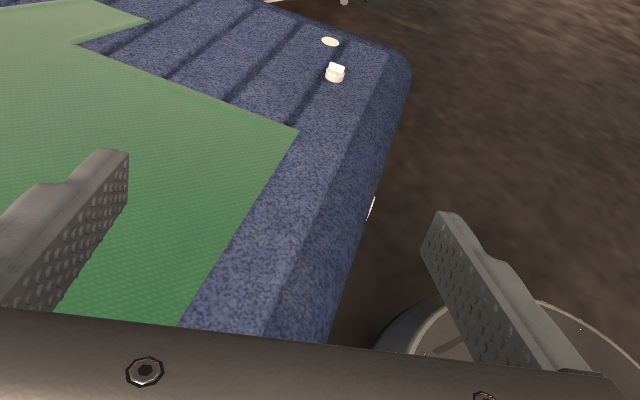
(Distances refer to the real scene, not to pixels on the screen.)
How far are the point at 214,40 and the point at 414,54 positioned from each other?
4.371ft

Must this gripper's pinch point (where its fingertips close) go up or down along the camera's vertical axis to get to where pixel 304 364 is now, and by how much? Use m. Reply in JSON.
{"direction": "down", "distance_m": 0.022}

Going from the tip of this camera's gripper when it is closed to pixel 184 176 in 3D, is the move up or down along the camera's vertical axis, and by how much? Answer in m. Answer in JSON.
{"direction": "up", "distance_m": 0.033}

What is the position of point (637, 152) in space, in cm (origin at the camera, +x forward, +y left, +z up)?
(174.1, -133.5, 20.0)

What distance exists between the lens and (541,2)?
2993 millimetres

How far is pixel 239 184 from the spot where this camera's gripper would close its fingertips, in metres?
0.408

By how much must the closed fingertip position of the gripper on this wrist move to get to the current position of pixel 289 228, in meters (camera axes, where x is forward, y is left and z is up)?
(0.365, 0.026, -0.033)

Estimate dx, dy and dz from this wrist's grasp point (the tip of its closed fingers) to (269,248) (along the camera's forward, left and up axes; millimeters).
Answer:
(338, 48, -55)

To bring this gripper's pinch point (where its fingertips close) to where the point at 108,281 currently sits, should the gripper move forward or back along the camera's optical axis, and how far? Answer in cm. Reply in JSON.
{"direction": "forward", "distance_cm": 26.5}

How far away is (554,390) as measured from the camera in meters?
0.070

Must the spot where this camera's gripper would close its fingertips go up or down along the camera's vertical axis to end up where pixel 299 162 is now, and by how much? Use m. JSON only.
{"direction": "up", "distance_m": 0.057}

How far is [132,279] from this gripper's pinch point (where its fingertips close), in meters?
0.336

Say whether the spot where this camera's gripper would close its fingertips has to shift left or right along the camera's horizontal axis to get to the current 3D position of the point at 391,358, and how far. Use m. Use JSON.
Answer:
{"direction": "right", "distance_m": 0.023}

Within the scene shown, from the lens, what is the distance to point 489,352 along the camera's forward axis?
112 mm

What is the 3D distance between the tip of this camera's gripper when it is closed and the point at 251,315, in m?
0.305

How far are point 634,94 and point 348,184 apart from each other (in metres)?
2.304

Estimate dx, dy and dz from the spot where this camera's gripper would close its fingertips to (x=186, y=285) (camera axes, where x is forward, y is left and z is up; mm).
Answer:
(280, 128, -87)

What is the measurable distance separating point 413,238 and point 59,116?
0.853 meters

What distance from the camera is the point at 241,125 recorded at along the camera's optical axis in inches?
24.91

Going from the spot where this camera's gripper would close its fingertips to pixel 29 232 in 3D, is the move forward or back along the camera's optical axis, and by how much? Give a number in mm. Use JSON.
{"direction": "back", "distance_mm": 62}
